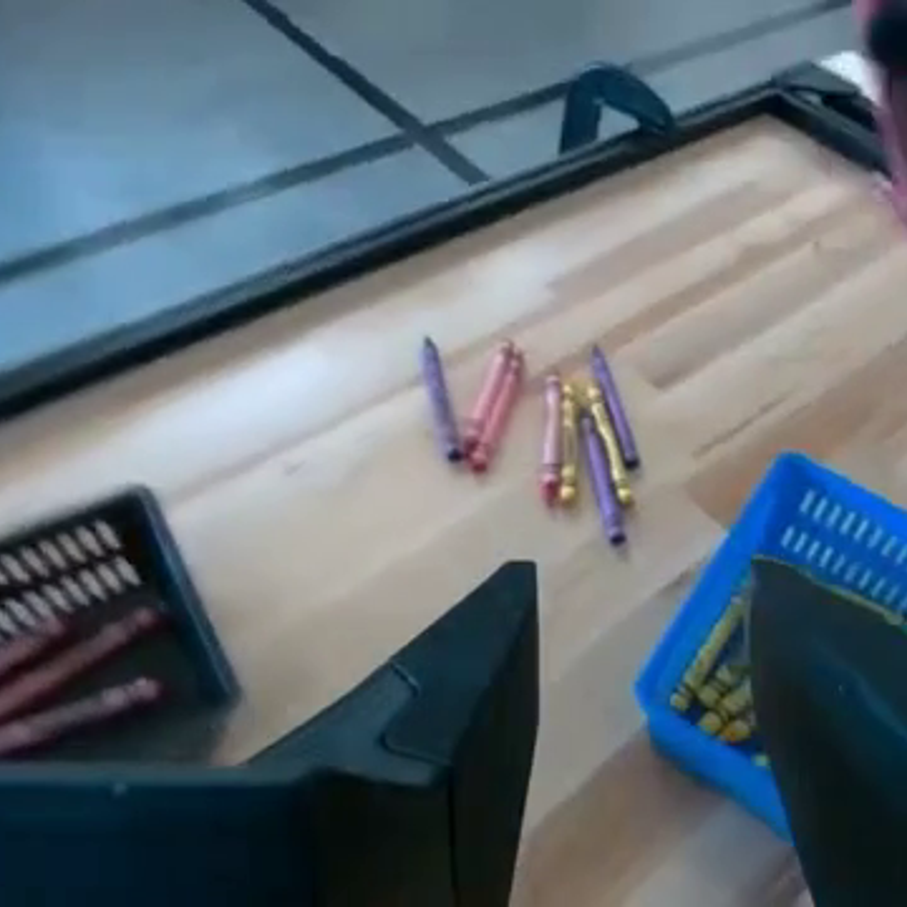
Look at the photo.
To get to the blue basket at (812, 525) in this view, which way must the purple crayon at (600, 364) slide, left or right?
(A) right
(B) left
A
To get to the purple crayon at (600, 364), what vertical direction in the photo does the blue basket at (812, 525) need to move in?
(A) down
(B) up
B
